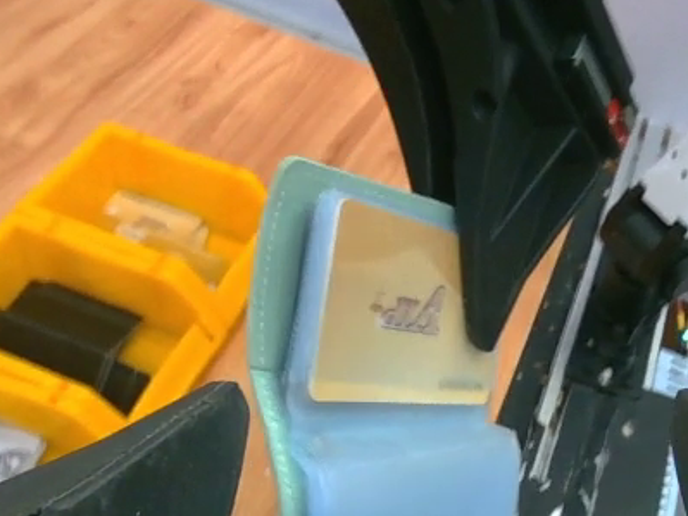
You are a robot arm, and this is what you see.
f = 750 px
Input: Looking from the camera, how much further away is the spot at (171, 66) than the gold credit card at (376, 314)? Report lengths in cm.
Output: 65.5 centimeters.
Input: Say the depth of the spot at (600, 513). Report lengths in cm.
Output: 55.3 centimeters.
Input: Range to the spot at (47, 308)? Report lengths in cm.
Output: 60.9 centimeters.
Input: distance camera the spot at (43, 304)
Report lengths in cm.
Output: 61.1 centimeters.
Input: please estimate depth for the spot at (687, 342)
Report lengths in cm.
Output: 67.0 centimeters.
Input: Find the distance between the spot at (640, 408) and the camera. Report lengths in cm.
Output: 61.7 centimeters.
